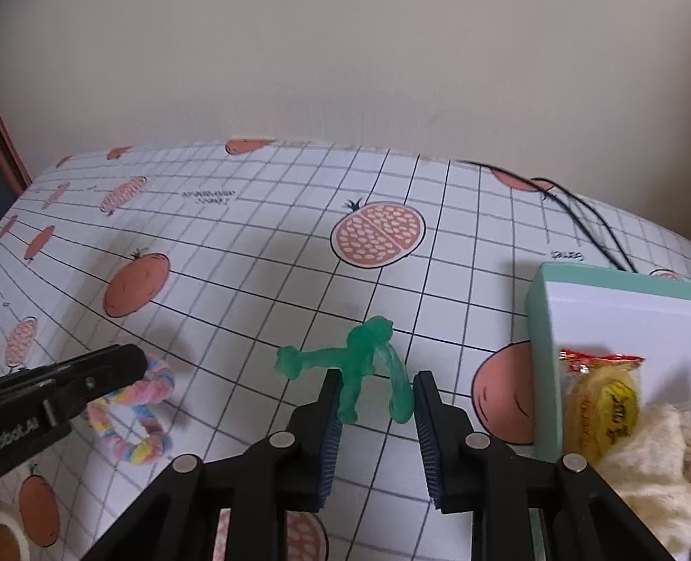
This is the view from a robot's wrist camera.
What's the depth of the teal box at pixel <629, 283> in this frame, in mm? Answer in a sentence.
The depth is 153 mm.

the depth at the surface at <484, 318>, in mm? Answer in a sentence.
That's 181 mm.

Does the yellow snack packet at pixel <601, 407> sit beyond the 200 mm mark from the camera? Write 1 for yes and 0 for no.
0

please estimate depth for the surface at <213, 41>
(in mm) Tell me briefly.
318 mm, roughly.

Tell me the distance between the camera and the surface at <417, 338>. (in mm) Tell me briefly.
Roughly 178 mm from the viewpoint.

How far from the camera would you say the surface at <339, 27> is, in mm? Answer in a sentence.
It's about 271 mm away.

Is the surface at <233, 50> more than 200 mm from where the picture was taken? Write 1 for yes and 0 for no.
1

